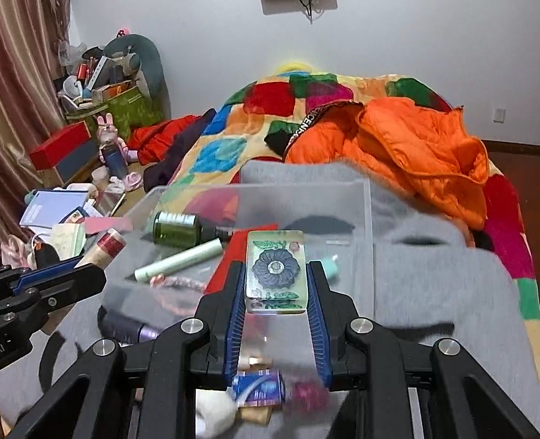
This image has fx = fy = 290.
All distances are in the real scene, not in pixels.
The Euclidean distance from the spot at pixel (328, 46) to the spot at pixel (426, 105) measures 97cm.
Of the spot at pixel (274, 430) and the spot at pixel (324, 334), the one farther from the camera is the spot at pixel (274, 430).
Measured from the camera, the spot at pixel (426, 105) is 69cm away.
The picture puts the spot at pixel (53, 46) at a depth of 138cm.
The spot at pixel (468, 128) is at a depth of 147cm.
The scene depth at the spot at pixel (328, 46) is 140cm.
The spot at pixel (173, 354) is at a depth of 7cm.
